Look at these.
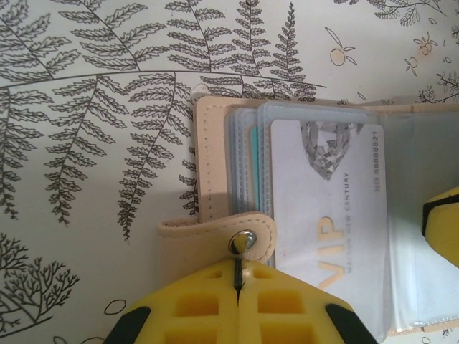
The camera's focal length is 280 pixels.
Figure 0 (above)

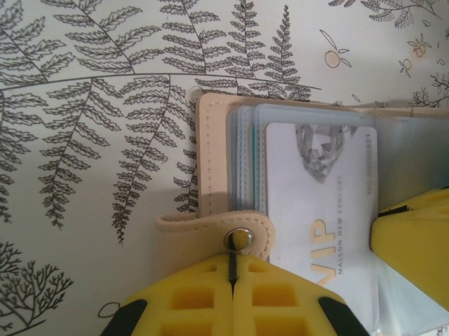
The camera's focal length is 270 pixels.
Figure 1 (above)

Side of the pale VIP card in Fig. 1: right.
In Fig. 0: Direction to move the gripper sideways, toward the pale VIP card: right.
